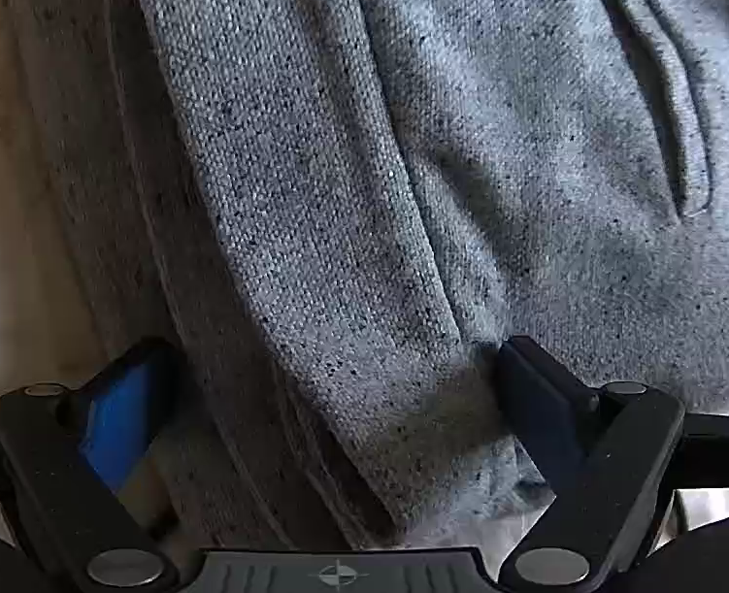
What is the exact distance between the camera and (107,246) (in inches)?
5.59

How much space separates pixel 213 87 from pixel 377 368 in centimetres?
5.8

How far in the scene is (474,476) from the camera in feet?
0.460

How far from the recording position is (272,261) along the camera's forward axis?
0.125 metres

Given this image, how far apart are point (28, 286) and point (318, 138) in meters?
0.067

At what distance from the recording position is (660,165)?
15.5 centimetres

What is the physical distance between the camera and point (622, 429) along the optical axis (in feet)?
0.298

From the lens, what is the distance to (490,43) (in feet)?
0.457

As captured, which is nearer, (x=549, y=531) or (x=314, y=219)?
(x=549, y=531)

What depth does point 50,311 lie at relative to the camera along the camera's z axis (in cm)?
13.9

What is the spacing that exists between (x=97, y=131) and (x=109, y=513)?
0.092m

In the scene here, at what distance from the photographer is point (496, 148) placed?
0.458 ft

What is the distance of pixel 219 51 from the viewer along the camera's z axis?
0.118m

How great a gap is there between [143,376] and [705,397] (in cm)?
13.2

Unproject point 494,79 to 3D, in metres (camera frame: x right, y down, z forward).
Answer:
(0.027, -0.043, 0.140)

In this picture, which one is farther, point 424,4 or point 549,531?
point 424,4

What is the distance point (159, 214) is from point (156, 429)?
4.1 cm

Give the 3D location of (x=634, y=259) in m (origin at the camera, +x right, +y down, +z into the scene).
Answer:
(0.061, -0.007, 0.155)

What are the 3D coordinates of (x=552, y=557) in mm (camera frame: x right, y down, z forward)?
(19, 26, 67)

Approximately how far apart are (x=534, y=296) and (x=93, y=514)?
102 mm

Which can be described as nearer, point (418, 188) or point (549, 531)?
point (549, 531)
